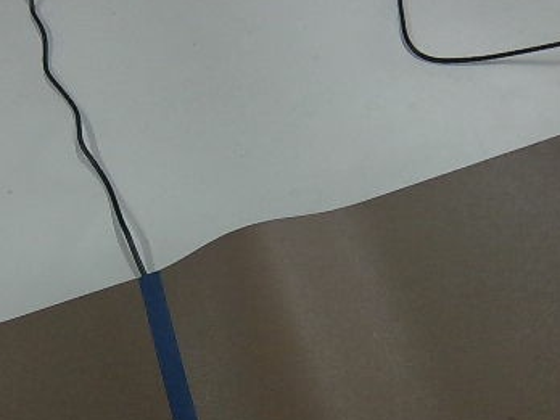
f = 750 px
### Estimate how far from the lens the spot at pixel column 263, row 126 is. Use centimeters. No need to be exact. Number only.
52

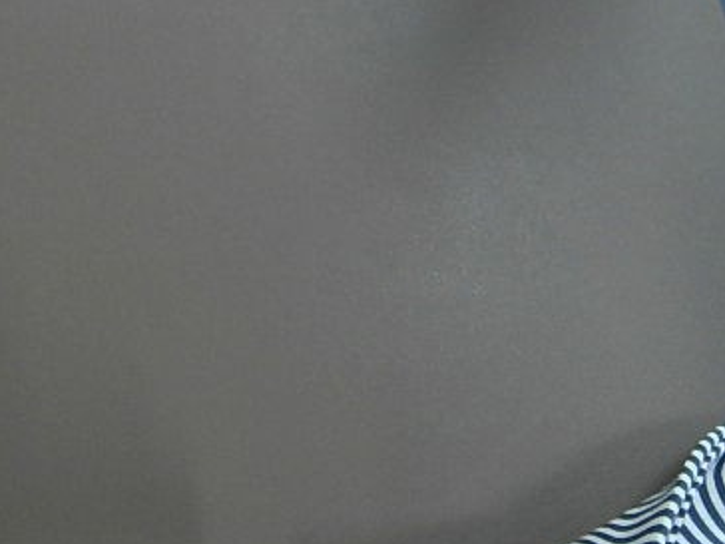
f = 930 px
### Estimate how far from the lens the spot at pixel column 682, row 264 is. Use centimeters. No need to be exact. Number only.
32

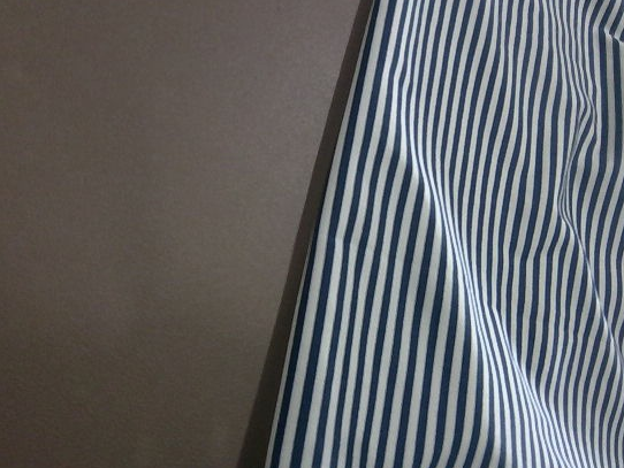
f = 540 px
### Estimate how far from the lens the spot at pixel column 113, row 24 is. Use centimeters. No need to be exact. Number only.
16

